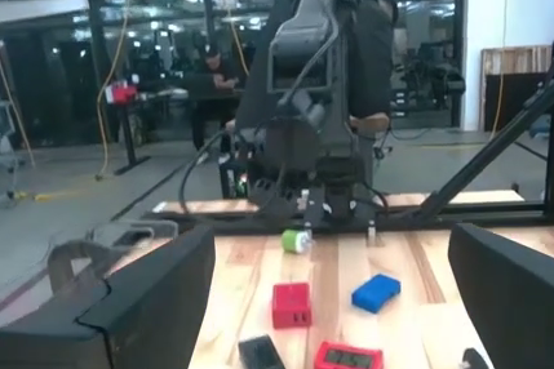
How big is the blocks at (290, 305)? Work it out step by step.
Actual size ~ 5.7 cm
Opposite edges: (288, 282), (293, 328)
Size in the image = sqrt((293 - 288)**2 + (328 - 282)**2) = 46 px
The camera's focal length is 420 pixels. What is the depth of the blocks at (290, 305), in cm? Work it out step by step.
Distance = focal length * actual size / size in the image = 420 * 5.7 / 46 = 52.0 cm
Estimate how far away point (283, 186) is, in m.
0.531
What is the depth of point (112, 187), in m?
4.001
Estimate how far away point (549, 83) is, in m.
0.647
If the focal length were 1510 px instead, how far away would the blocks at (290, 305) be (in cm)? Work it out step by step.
Distance = focal length * actual size / size in the image = 1510 * 5.7 / 46 = 187.1 cm
